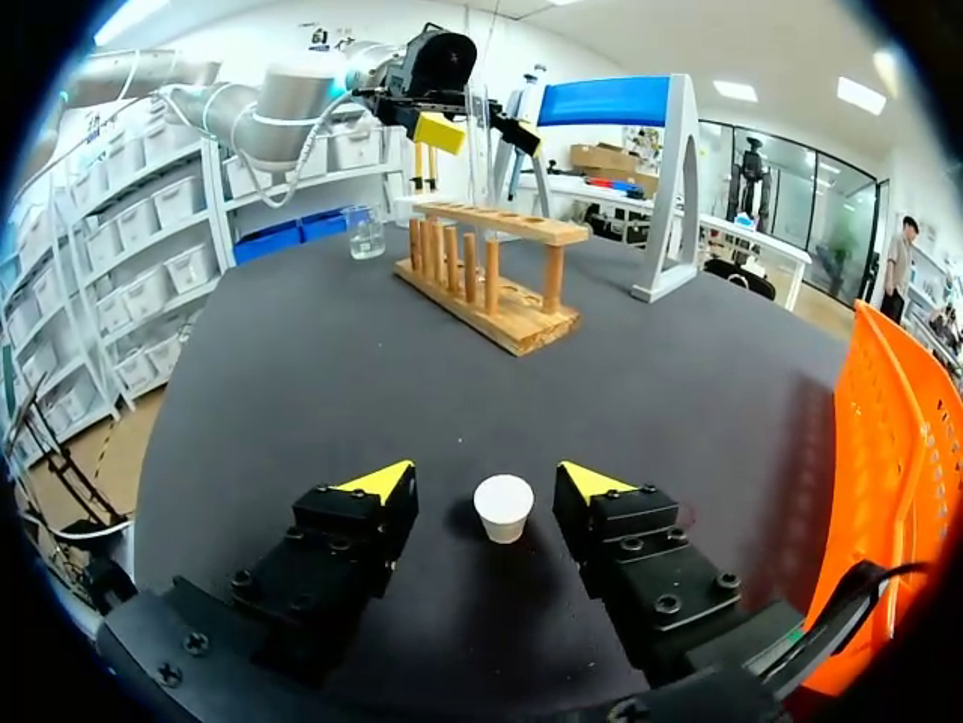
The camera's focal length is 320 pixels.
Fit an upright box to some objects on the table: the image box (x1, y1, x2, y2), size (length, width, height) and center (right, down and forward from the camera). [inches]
1. small white cup: [474, 474, 534, 544], [0.8, 0.8, 1.0], [0.3, 2.4, 4.5] in

